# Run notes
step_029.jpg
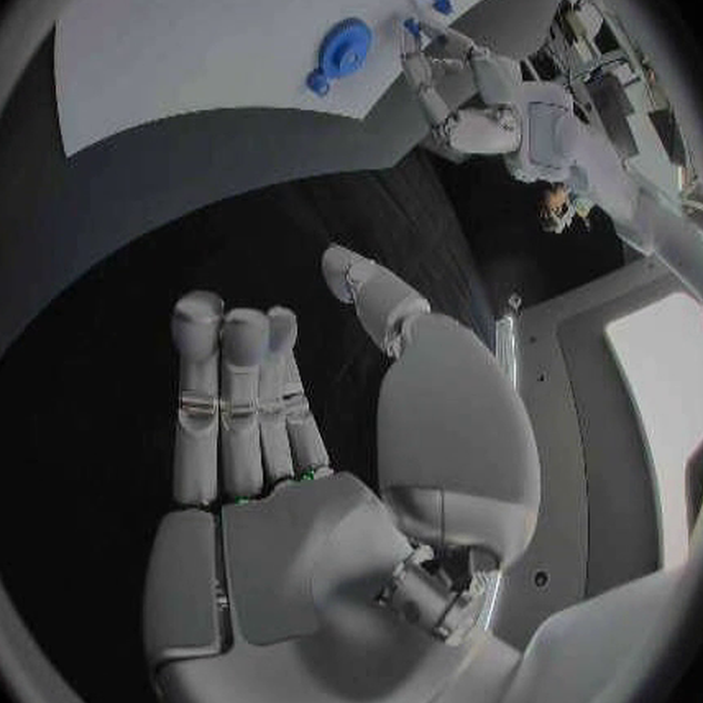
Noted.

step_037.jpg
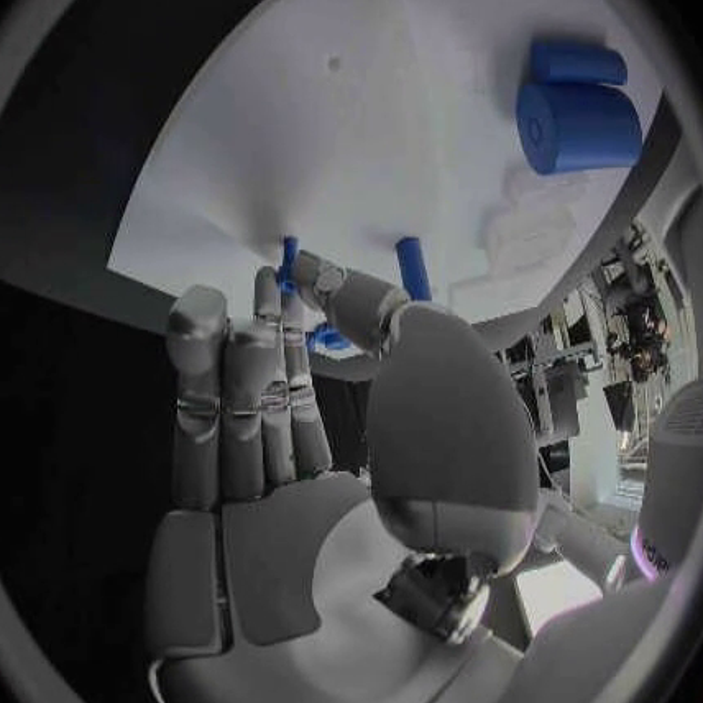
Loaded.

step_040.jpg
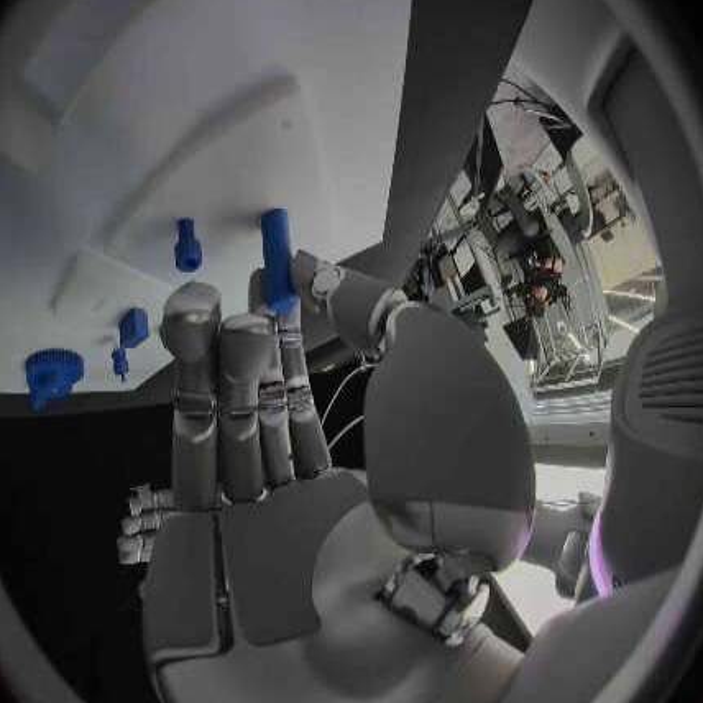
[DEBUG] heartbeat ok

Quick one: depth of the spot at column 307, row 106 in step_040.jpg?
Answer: 6.7 centimetres
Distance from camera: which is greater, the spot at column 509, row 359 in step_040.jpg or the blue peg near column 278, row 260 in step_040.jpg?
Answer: the spot at column 509, row 359 in step_040.jpg
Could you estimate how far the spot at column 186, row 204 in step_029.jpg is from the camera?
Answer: 19.4 centimetres
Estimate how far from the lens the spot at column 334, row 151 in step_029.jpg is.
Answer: 35.1 centimetres
